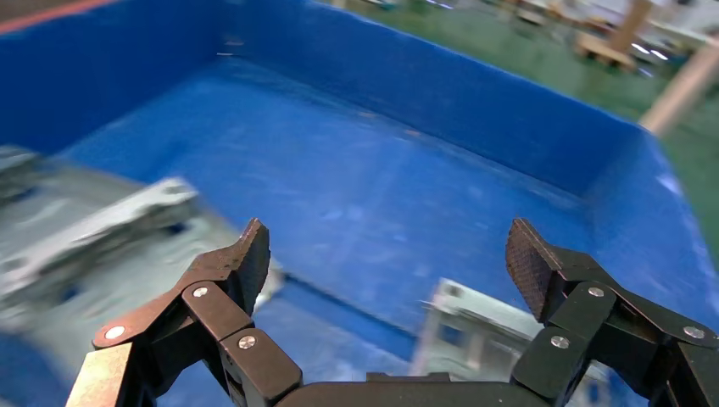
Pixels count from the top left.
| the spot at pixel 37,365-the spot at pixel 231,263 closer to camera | the spot at pixel 231,263 |
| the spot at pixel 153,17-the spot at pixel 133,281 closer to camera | the spot at pixel 133,281 |
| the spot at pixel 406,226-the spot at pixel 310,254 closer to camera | the spot at pixel 310,254 |
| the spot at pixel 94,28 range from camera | 32.2 centimetres |
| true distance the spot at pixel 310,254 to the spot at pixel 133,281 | 12.9 centimetres |
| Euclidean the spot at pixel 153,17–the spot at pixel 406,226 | 33.7 centimetres |
